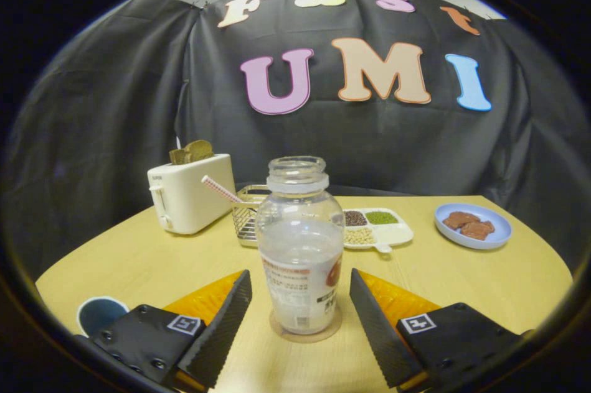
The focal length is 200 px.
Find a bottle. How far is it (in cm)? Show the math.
Position in the image: (300, 213)
Edges: (258, 245), (342, 245)
Size in the image = 342 - 258 = 84 px
Real size ≈ 5.2 cm
Distance = focal length × real size / size in the image = 200 × 5.2 / 84 = 12.4 cm
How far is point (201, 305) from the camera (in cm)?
8.5
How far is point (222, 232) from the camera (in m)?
0.39
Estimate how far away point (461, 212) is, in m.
0.37
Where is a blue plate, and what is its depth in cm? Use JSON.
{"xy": [477, 245], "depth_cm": 24.0}
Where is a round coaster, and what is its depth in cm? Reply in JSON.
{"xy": [294, 337], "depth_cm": 15.2}
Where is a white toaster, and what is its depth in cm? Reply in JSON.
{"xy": [190, 205], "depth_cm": 36.1}
